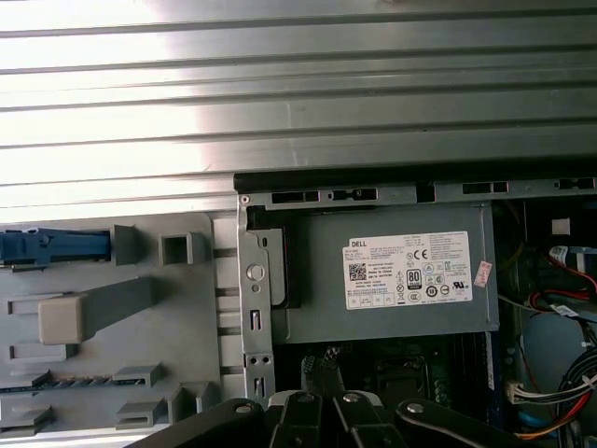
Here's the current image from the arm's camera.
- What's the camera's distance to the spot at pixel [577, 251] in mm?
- 297 mm
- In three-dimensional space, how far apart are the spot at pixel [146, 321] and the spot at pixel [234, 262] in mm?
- 105 mm
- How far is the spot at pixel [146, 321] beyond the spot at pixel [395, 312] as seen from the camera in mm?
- 146 mm
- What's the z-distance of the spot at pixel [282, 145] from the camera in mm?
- 380 mm
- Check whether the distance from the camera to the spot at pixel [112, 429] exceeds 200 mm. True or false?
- true
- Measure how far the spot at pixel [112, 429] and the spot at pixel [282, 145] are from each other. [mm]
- 332 mm
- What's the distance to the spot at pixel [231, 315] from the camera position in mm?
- 374 mm
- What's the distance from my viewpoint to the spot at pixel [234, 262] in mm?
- 375 mm
